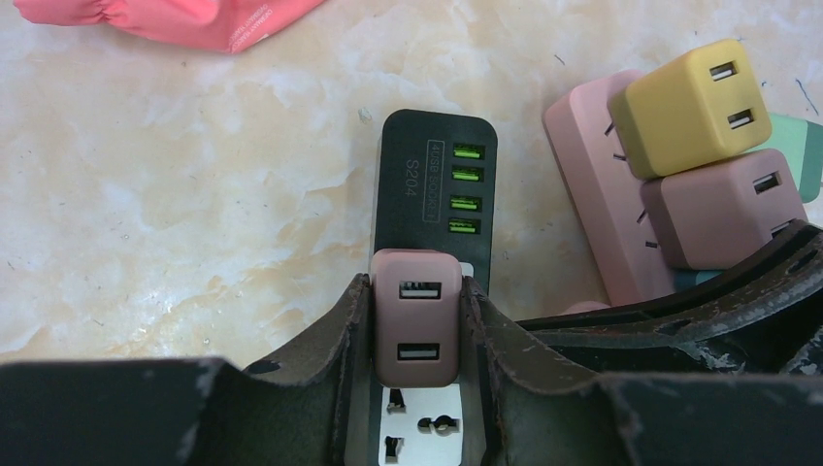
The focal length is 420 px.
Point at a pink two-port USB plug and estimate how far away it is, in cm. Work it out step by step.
Location: (417, 340)
Endpoints: (416, 249), (416, 387)
Apparent size = 387 − 249 = 138 px
Actual size ≈ 4.1 cm
Distance from the camera = focal length × actual size ÷ apparent size = 420 × 4.1 ÷ 138 = 12.5 cm
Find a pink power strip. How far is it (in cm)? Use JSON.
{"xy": [592, 184], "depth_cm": 18.5}
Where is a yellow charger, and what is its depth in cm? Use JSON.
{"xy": [694, 102], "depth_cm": 14.3}
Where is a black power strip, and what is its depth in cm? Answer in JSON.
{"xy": [437, 184], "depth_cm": 16.8}
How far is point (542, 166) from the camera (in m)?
0.206
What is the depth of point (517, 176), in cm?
20.4
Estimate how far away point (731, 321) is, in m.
0.100
